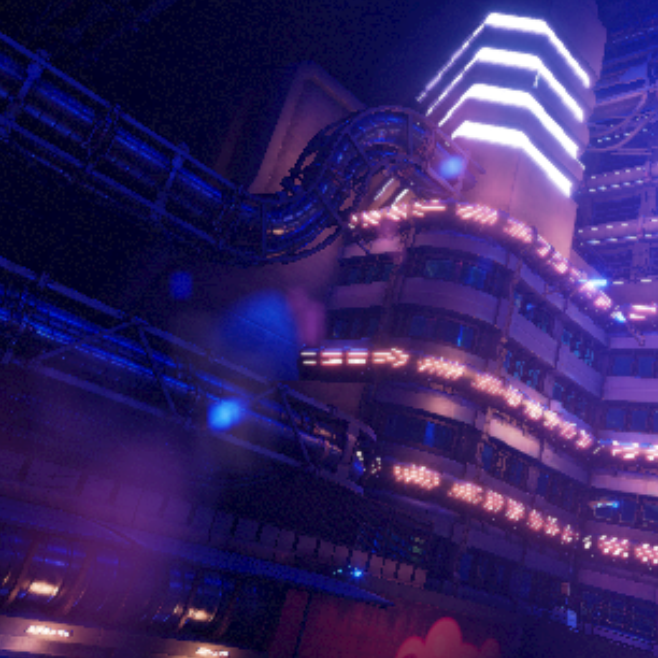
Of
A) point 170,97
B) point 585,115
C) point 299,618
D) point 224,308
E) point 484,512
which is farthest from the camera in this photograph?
point 170,97

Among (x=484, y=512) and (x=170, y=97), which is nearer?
(x=484, y=512)

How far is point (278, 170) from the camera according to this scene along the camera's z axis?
34.6 meters

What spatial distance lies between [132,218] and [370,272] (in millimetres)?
15015

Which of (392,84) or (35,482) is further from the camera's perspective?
(392,84)

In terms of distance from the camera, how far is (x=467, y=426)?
30101 millimetres

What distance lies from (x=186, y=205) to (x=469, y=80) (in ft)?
66.1

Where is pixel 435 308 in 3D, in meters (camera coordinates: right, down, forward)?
(4.90, -1.04, 31.17)

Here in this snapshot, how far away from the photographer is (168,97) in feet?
180

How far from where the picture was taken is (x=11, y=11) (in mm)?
43349

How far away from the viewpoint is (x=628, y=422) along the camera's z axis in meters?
36.4

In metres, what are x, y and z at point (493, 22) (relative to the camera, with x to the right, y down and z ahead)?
(9.46, -17.62, 37.71)

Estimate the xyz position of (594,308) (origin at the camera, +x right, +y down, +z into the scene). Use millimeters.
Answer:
(14742, -1244, 37509)

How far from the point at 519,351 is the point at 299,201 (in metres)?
13.6

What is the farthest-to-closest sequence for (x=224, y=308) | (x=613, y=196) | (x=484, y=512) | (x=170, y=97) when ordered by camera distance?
(x=170, y=97)
(x=613, y=196)
(x=224, y=308)
(x=484, y=512)

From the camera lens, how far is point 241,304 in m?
33.0

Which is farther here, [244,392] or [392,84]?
[392,84]

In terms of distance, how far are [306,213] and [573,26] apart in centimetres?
2339

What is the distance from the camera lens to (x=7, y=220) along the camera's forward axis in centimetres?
3850

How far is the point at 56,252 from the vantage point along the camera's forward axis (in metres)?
38.3

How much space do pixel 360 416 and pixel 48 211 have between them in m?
22.0

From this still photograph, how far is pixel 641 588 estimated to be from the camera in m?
32.6

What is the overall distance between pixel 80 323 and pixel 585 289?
26881 mm
